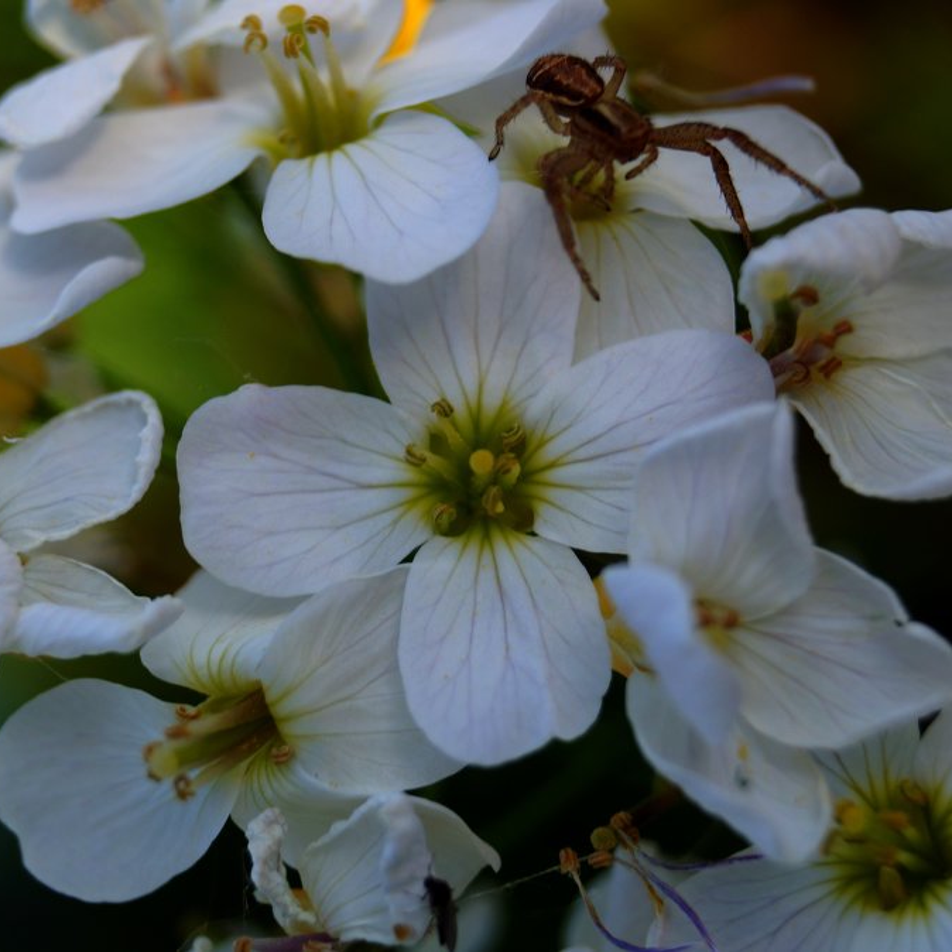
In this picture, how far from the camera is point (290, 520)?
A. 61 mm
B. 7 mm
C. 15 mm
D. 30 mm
A
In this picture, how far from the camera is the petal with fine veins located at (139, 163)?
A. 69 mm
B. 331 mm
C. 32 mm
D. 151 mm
A
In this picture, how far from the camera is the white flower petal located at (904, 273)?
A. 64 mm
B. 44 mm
A
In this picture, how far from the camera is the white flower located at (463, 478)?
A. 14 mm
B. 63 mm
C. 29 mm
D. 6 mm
B
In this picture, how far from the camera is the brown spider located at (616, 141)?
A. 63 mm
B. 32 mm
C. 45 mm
A
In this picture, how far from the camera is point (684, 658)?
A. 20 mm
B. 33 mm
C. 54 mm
C
